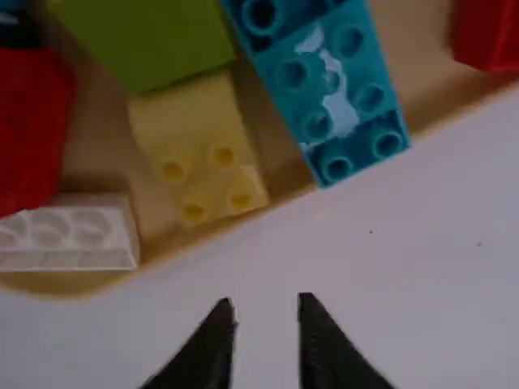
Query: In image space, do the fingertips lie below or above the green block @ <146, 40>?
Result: below
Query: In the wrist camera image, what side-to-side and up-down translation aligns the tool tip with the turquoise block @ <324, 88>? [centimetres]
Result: right 1.6 centimetres / up 6.1 centimetres
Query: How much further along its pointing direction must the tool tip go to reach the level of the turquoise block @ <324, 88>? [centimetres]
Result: 2.2 centimetres
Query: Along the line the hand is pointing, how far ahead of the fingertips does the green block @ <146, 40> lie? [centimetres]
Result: 1.5 centimetres
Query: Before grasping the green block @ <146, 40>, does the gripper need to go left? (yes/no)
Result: yes
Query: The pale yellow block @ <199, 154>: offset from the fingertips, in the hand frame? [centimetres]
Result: left 2.1 centimetres / up 4.1 centimetres / forward 2.4 centimetres
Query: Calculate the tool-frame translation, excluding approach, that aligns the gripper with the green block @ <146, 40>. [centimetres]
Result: left 3.0 centimetres / up 7.3 centimetres
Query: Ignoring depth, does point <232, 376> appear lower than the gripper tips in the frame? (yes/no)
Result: yes
